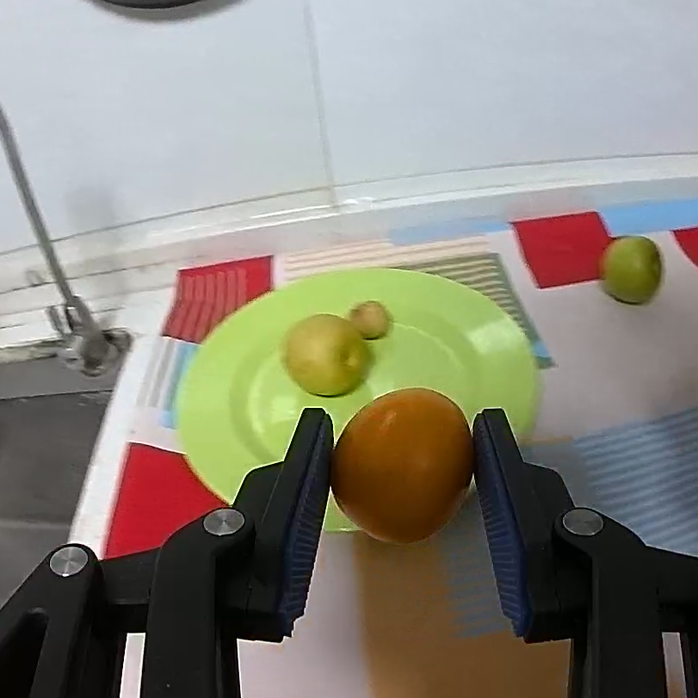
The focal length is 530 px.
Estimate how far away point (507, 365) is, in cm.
31.7
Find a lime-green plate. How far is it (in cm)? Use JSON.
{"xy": [237, 404], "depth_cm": 31.3}
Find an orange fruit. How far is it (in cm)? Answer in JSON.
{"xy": [405, 451], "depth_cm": 10.5}
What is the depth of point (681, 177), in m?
0.470
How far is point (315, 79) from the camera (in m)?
0.393
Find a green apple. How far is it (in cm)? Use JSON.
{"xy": [630, 268], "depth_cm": 35.9}
